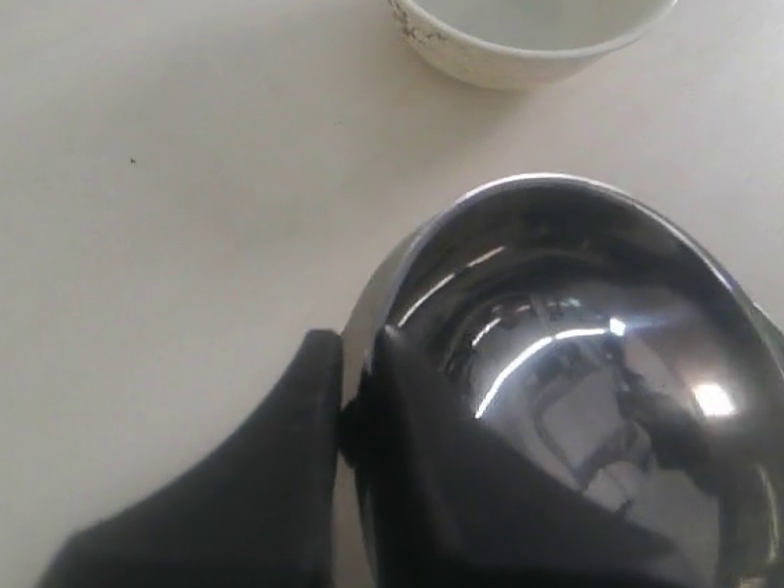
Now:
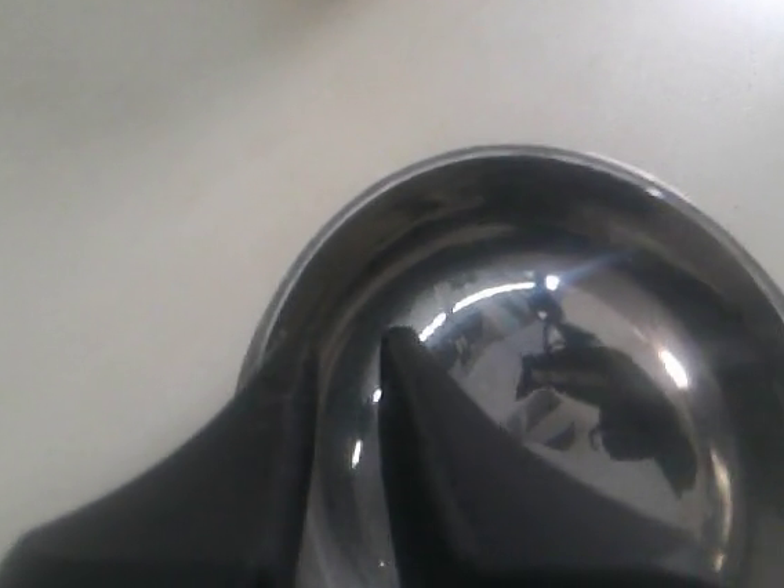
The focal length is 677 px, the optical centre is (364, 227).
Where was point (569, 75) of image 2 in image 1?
[709, 201]
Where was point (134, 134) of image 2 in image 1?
[290, 247]
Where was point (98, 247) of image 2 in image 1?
[253, 351]
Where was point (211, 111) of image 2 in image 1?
[358, 227]
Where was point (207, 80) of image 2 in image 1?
[355, 199]
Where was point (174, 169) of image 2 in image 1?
[322, 280]
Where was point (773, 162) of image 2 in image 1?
out of view
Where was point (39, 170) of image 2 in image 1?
[208, 277]
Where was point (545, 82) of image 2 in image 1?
[684, 207]
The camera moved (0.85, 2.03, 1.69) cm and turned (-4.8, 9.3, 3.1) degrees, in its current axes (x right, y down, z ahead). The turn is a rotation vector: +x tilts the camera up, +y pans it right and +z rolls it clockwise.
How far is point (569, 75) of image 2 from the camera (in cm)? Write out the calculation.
Match in image 1: (709, 201)
Lens distortion: small
Without the rotation = (709, 201) rotated by (4.8, -9.3, -3.1) degrees = (579, 133)
Parallax in y = 133 - 75 = 58 px
Pixels from centre = 133 - 227 = -94 px
Depth = (focal length * move down - pixels from centre * move ahead) / parallax = (677 * 2.03 - (-94) * 1.69) / 58 = (1374.31 - (-158.86)) / 58 = 1533.17 / 58 = 26.4 cm
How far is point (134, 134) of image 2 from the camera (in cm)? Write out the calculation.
Match in image 1: (290, 247)
Lens distortion: small
Without the rotation = (290, 247) rotated by (4.8, -9.3, -3.1) degrees = (175, 197)
Parallax in y = 197 - 134 = 63 px
Pixels from centre = 197 - 227 = -30 px
Depth = (focal length * move down - pixels from centre * move ahead) / parallax = (677 * 2.03 - (-30) * 1.69) / 63 = (1374.31 - (-50.7)) / 63 = 1425.01 / 63 = 22.6 cm
